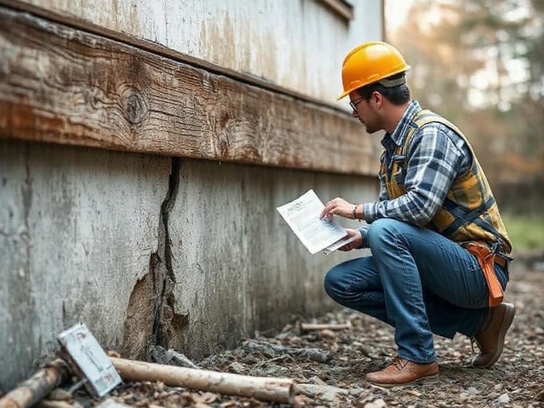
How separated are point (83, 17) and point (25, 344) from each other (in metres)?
1.35

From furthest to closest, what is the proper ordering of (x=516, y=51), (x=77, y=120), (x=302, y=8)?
(x=516, y=51) → (x=302, y=8) → (x=77, y=120)

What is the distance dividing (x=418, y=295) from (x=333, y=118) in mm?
2351

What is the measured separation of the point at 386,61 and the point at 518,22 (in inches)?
639

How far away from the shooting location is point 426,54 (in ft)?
84.4

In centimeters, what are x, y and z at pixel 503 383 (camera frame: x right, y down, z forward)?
(125, 97, 375)

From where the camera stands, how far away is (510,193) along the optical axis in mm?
22387

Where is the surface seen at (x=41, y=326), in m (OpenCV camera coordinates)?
(-0.91, 0.48, 2.71)

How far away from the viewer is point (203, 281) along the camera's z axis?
154 inches

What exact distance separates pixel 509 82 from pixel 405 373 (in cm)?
2172

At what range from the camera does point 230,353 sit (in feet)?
13.2

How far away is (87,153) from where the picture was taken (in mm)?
2949

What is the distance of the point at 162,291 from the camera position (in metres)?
3.56

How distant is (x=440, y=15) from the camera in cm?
2405

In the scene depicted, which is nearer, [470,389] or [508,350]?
[470,389]

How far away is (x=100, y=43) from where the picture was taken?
2.84m

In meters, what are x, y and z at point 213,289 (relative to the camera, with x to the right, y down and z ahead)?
(-0.34, 0.50, 4.02)

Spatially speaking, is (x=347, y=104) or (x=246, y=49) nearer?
(x=246, y=49)

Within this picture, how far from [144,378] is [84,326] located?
1.13 feet

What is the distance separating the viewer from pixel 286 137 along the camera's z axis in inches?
185

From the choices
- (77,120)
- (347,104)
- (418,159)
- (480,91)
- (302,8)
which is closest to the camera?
(77,120)

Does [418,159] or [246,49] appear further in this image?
[246,49]

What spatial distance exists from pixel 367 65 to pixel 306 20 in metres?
1.77
